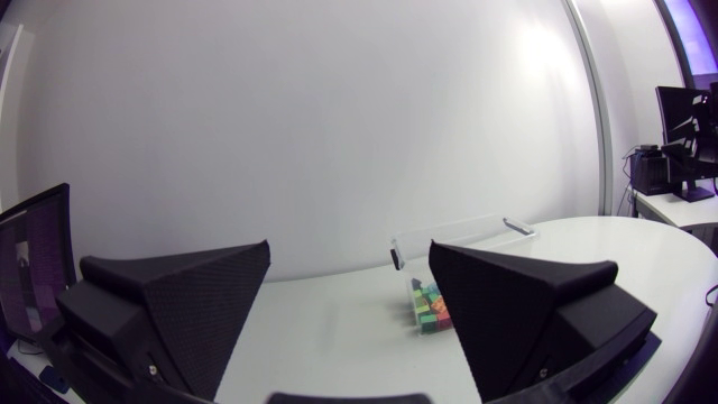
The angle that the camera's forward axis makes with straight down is 80 degrees.
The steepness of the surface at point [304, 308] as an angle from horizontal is 0 degrees.
